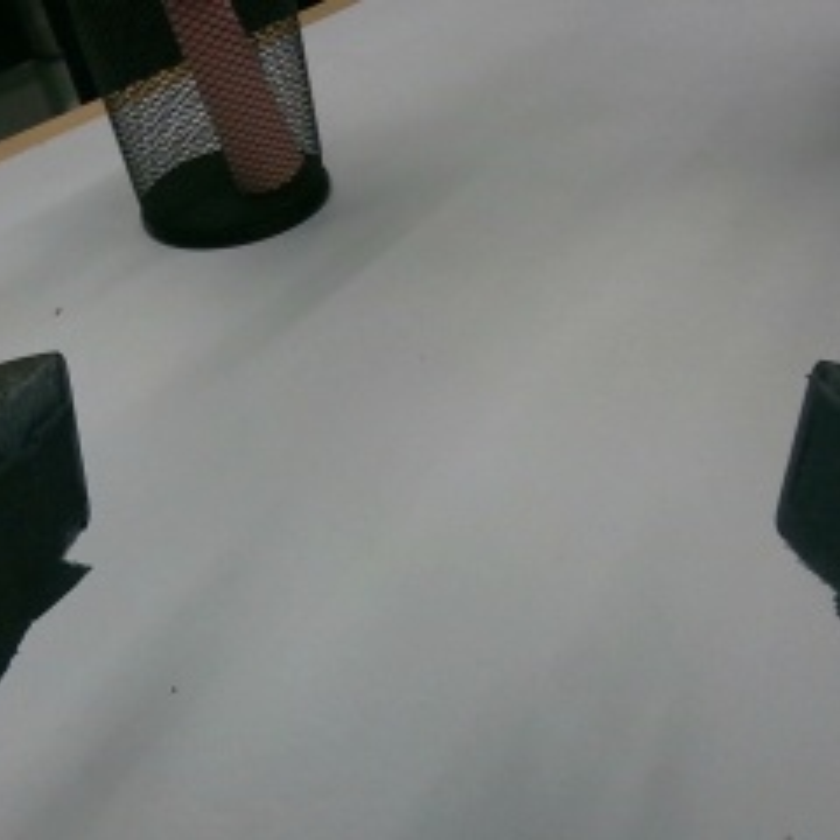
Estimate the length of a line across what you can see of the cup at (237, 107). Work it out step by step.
Physical span ≈ 7.7 cm
Endpoints: (114, 130), (311, 94)
Span in the image = √((311 - 114)² + (130 - 94)²) = 200 px
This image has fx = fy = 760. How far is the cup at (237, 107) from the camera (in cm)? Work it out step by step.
Distance = focal length · physical span / span in the image = 760 · 7.7 / 200 = 29.3 cm
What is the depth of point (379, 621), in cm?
16.4
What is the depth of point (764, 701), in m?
0.140
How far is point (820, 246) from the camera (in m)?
0.256
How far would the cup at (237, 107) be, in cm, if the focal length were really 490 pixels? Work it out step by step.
Distance = focal length · physical span / span in the image = 490 · 7.7 / 200 = 18.9 cm
